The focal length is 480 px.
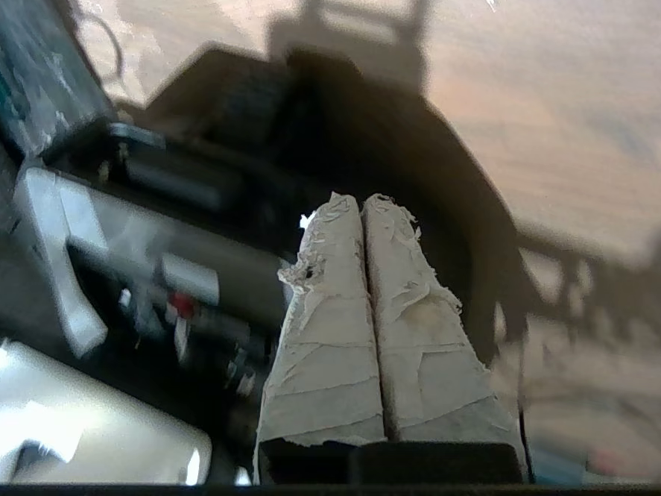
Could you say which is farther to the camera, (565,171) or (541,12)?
(565,171)

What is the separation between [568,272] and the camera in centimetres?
56.7

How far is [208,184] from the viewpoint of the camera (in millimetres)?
382

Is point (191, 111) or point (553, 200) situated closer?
point (553, 200)

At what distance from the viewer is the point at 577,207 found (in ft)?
1.647

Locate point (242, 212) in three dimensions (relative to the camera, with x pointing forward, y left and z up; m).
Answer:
(0.392, 0.072, 0.029)

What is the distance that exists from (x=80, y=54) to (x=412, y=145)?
1.538ft

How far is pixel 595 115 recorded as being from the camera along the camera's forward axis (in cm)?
42.6

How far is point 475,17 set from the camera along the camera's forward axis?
0.408 metres

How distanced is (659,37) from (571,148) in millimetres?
114

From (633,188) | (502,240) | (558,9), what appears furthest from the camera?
(502,240)

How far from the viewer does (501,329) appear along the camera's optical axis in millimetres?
697

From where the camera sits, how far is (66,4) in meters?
0.591

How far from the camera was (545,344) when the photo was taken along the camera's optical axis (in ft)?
2.230

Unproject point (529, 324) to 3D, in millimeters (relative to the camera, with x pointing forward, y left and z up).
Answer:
(663, -271, -104)

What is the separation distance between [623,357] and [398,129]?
0.425 metres

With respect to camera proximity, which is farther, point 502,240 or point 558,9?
point 502,240

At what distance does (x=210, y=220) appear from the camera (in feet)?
1.239

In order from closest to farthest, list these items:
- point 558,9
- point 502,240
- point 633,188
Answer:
point 558,9 < point 633,188 < point 502,240

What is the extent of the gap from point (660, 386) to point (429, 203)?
405 mm

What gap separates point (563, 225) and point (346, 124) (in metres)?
0.260

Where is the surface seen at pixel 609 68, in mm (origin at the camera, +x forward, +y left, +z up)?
(394, -227, 147)

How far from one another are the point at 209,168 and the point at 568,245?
39.5cm
